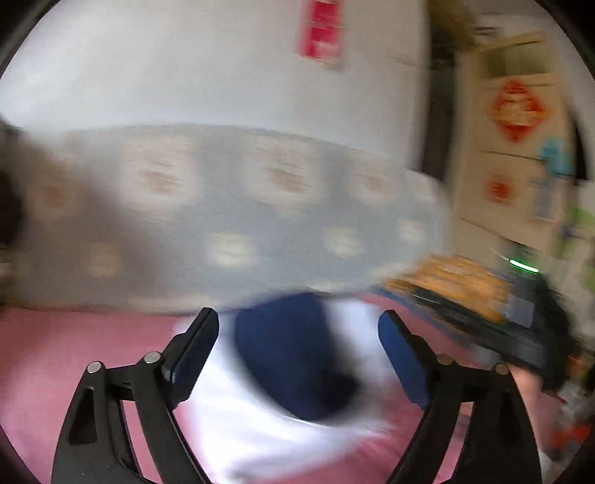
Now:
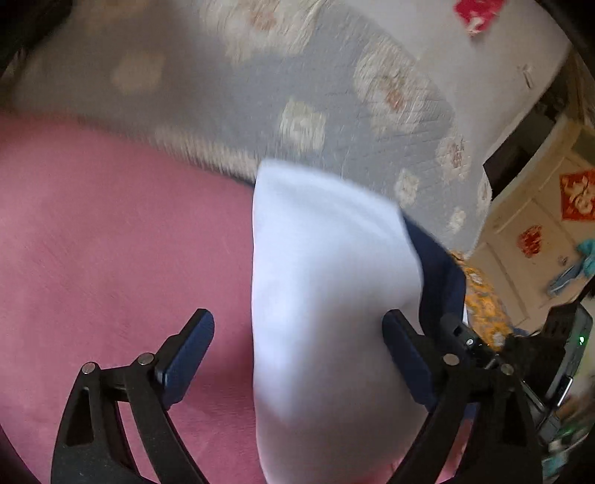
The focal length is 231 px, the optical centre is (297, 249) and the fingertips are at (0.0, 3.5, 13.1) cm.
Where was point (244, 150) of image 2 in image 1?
[201, 293]
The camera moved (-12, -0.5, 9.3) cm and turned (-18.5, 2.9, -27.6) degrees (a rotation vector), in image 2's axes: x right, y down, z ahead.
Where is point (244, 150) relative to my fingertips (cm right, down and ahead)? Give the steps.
Same point in image 1: (201, 293)
Lens distortion: too large to triangulate
Depth ~ 30.9 cm
Right of the camera ~ -7.8 cm
Down from the camera ~ -14.5 cm
From the fingertips = (right, down, depth) - fingertips = (-7.8, -14.5, 30.9) - (0.0, 3.5, 13.1) = (-7.8, -18.0, 17.8) cm
Would closing now pinch that exact spot? no
